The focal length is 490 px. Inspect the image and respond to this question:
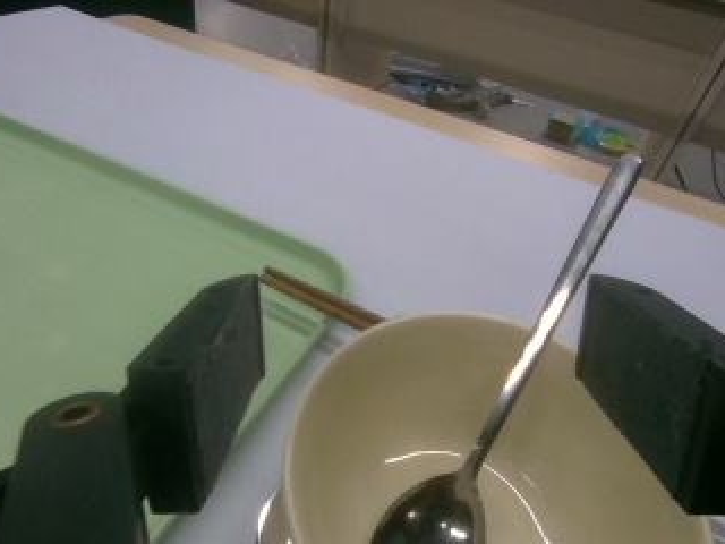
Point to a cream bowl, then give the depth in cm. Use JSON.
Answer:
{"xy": [395, 384], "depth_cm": 19.2}

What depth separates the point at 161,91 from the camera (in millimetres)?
449

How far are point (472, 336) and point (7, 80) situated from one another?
468 millimetres

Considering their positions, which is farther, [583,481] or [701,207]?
[701,207]

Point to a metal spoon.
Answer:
[558,295]

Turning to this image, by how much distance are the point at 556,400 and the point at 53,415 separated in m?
0.173

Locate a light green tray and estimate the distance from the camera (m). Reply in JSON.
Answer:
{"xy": [32, 248], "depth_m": 0.274}

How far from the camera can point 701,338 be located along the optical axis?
0.070 m

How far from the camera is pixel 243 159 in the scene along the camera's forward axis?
37.9 cm

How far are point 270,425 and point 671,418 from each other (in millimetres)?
168

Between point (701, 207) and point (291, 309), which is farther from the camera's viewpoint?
point (701, 207)

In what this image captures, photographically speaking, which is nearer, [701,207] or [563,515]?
[563,515]

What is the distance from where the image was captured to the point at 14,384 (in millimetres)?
208

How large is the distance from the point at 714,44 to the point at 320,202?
1517 millimetres

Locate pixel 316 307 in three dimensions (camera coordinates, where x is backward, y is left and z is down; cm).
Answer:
(-25.0, 2.3, 1.8)

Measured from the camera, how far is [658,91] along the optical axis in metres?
1.454

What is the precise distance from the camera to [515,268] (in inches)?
12.52

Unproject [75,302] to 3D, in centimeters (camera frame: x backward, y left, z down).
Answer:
(-24.8, 14.2, 1.5)

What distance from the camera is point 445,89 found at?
7.992 ft

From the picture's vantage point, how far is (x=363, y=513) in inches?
7.22
